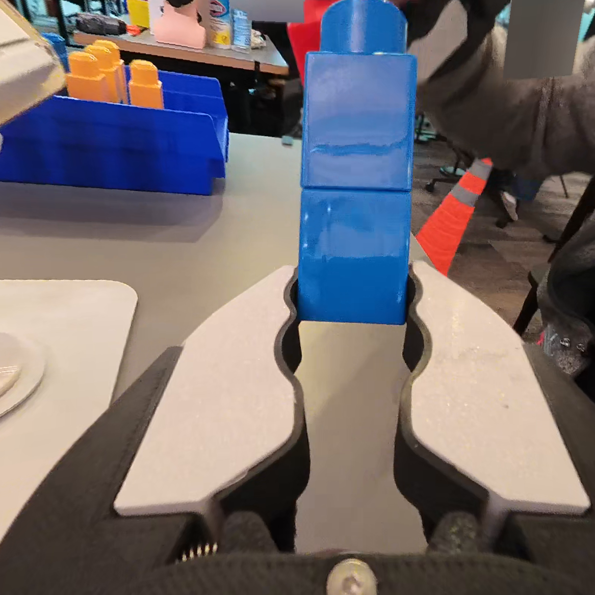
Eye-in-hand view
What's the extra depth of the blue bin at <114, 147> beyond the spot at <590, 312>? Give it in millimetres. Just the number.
148
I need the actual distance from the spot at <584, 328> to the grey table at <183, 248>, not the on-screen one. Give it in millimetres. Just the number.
396
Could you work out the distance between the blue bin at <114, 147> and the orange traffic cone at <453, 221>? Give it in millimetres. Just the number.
1465
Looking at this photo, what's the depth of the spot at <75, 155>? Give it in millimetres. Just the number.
502
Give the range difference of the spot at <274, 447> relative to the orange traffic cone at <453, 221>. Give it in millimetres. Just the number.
-1593
